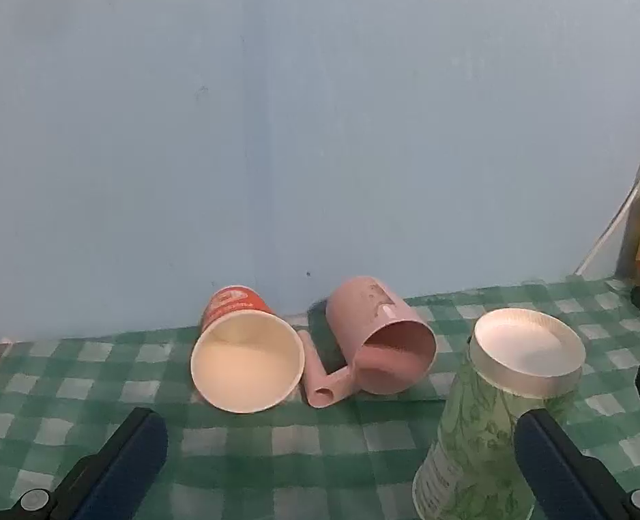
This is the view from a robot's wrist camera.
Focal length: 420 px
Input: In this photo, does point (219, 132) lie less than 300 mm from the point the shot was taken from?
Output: no
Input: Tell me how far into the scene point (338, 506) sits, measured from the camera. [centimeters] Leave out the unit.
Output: 24.1
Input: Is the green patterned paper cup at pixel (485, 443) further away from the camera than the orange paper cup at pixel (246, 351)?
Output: no
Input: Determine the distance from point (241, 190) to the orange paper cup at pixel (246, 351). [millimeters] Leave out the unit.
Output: 154
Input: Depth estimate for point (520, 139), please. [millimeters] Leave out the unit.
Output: 429
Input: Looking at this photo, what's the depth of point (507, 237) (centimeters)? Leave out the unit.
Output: 47.8
